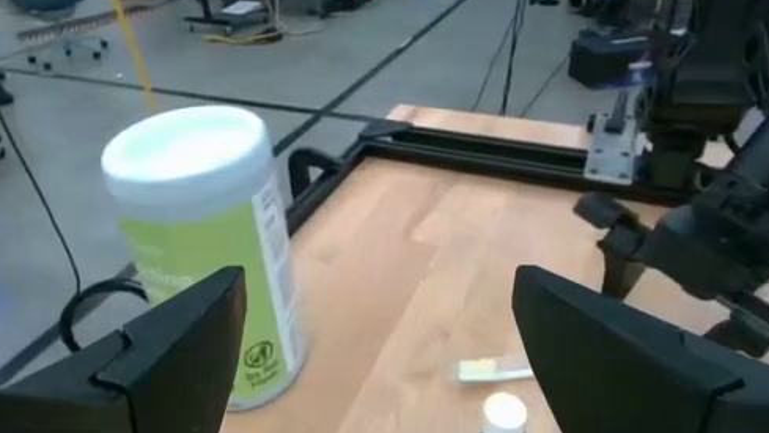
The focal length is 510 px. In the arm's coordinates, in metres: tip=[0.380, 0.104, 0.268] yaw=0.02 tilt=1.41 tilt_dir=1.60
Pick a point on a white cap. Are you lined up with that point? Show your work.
White cap: pixel (504, 432)
Going straight down, the gripper lands: below the image
Gap right in the image ≈ 0.068 m
Gap up in the image ≈ 0.090 m
Image right, in the arm's axes = (cos(yaw), sin(yaw)) = (cos(0.02), sin(0.02)) = (1.000, 0.020)
Image up, in the arm's axes = (-sin(yaw), cos(yaw)) = (-0.020, 1.000)
Move = gap right * image right + gap up * image up = 0.068 * (1.000, 0.020) + 0.090 * (-0.020, 1.000) = (0.066, 0.091) m
New position = tip + move = (0.380, 0.104) + (0.066, 0.091) = (0.446, 0.195) m
Length of the move = sqrt(0.066^2 + 0.091^2) = 0.112 m
Lined up (within 0.02 m)? 0.112 >= 0.02, so no
